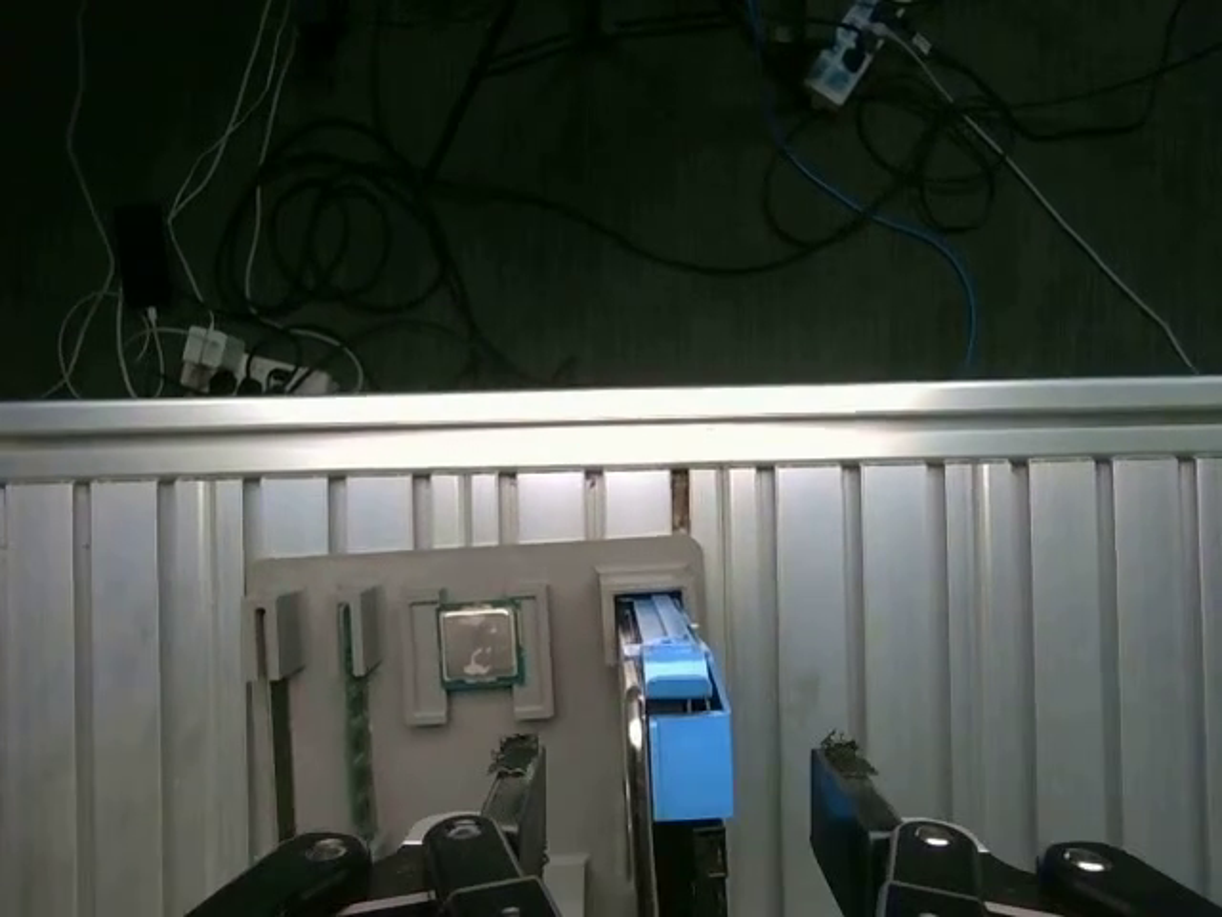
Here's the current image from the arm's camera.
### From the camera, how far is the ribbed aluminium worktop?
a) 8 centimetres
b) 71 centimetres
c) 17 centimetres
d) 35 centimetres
d

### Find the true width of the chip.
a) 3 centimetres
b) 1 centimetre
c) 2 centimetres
a

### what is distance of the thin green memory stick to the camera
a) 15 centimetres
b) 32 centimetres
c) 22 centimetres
b

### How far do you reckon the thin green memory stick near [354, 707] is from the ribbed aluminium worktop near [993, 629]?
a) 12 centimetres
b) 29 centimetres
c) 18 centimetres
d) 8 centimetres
b

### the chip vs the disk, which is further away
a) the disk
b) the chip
b

